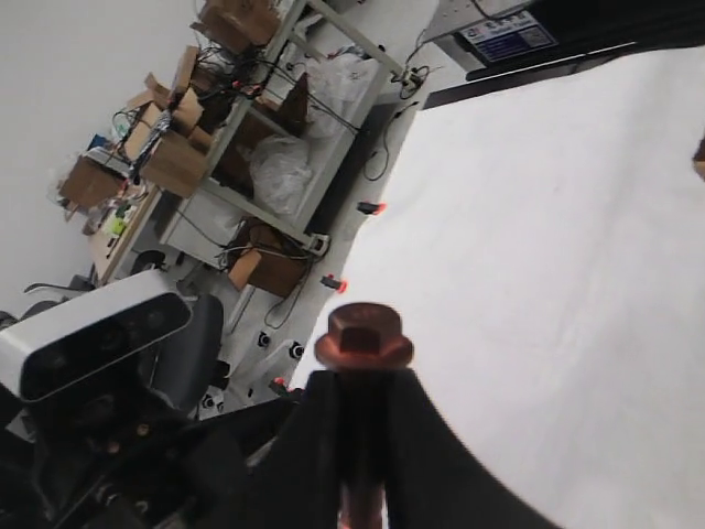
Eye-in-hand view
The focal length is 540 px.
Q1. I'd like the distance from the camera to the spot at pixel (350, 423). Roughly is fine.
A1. Approx. 4 inches

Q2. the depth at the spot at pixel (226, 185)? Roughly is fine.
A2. Approx. 107 inches

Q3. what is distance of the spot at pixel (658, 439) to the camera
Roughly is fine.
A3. Approx. 14 inches

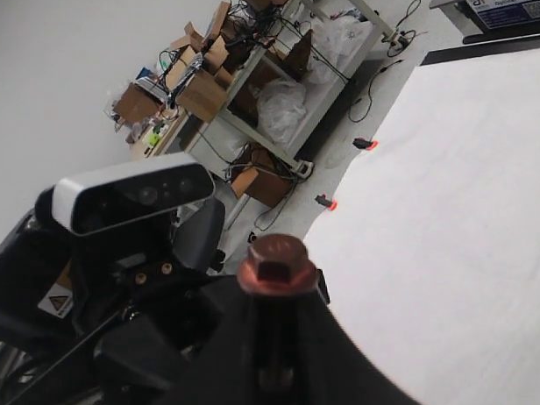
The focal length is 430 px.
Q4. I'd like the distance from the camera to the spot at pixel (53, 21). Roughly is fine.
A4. Approx. 124 inches

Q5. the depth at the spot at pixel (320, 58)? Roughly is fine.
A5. Approx. 98 inches

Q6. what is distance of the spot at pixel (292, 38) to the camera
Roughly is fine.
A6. Approx. 106 inches

